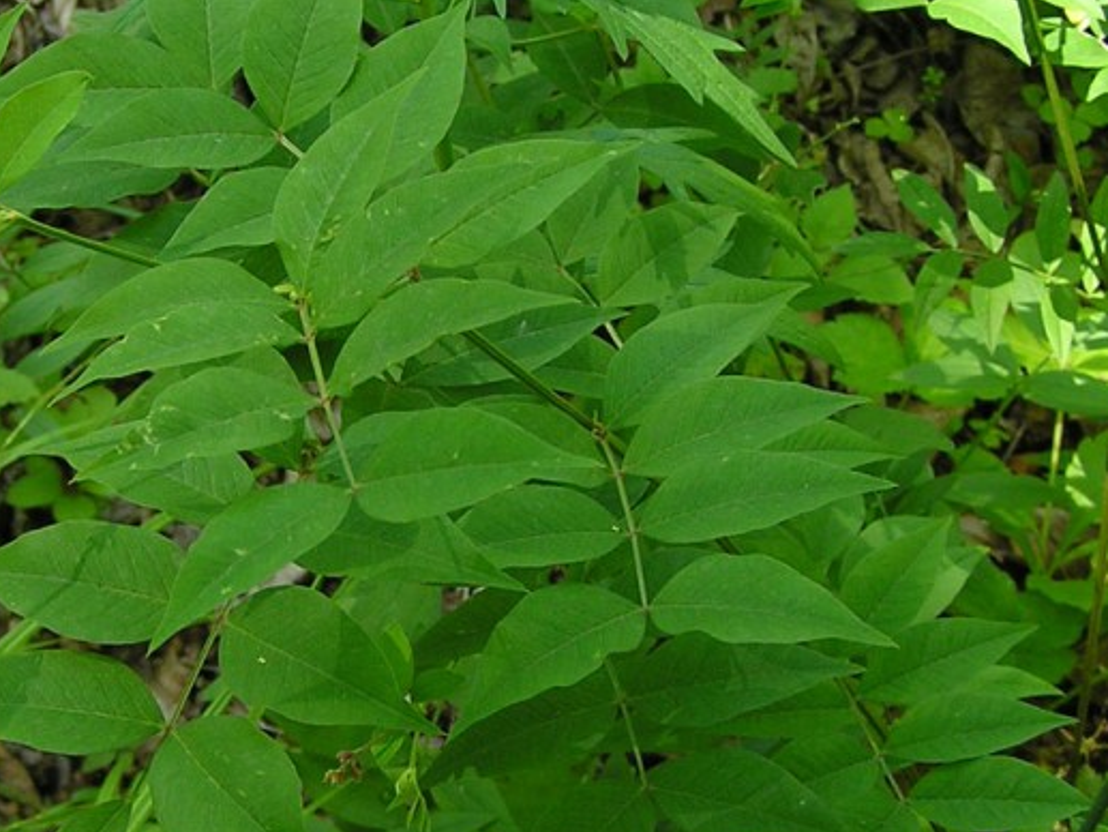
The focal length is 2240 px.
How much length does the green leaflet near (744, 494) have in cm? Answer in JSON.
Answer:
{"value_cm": 5}
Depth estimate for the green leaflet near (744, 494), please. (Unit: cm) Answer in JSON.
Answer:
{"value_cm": 44}
